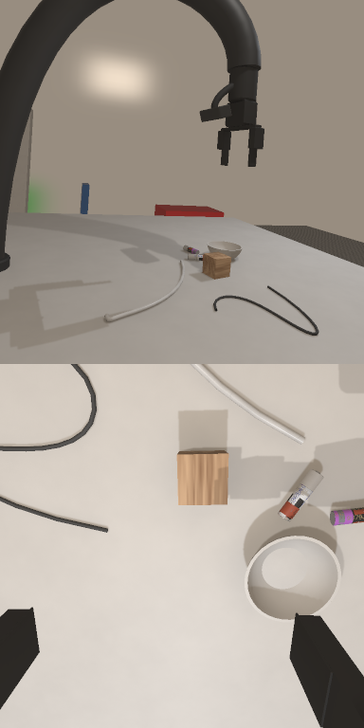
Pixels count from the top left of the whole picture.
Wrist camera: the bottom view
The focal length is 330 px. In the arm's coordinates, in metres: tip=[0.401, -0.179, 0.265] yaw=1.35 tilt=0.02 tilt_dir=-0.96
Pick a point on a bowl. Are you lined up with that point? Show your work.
Bowl: at (292, 578)
Spot straight below the gripper: (183, 500)
Gap right in the picture ≈ 0.113 m
Gap up in the picture ≈ -0.087 m
Picture right, in the arm's axes = (cos(yaw), sin(yaw)) = (cos(1.35), sin(1.35)) = (0.219, 0.976)
Picture up, in the arm's axes = (-sin(yaw), cos(yaw)) = (-0.976, 0.219)
Move = gap right * picture right + gap up * picture up = 0.113 * (0.219, 0.976) + (-0.087) * (-0.976, 0.219) = (0.110, 0.091) m
Target = tip + move = (0.401, -0.179) + (0.110, 0.091) = (0.511, -0.088) m
Distance to move = sqrt(0.110^2 + 0.091^2) = 0.143 m
Lined up (within 0.02 m)? 0.143 >= 0.02, so no
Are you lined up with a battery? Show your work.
Battery: at (301, 495)
Spot straight below the gripper: (183, 500)
Gap right in the picture ≈ 0.107 m
Gap up in the picture ≈ 0.002 m
Picture right, in the arm's axes = (cos(yaw), sin(yaw)) = (cos(1.35), sin(1.35)) = (0.219, 0.976)
Picture up, in the arm's axes = (-sin(yaw), cos(yaw)) = (-0.976, 0.219)
Move = gap right * picture right + gap up * picture up = 0.107 * (0.219, 0.976) + 0.002 * (-0.976, 0.219) = (0.021, 0.105) m
Target = tip + move = (0.401, -0.179) + (0.021, 0.105) = (0.422, -0.074) m
Distance to move = sqrt(0.021^2 + 0.105^2) = 0.107 m
Lined up (within 0.02 m)? 0.107 >= 0.02, so no
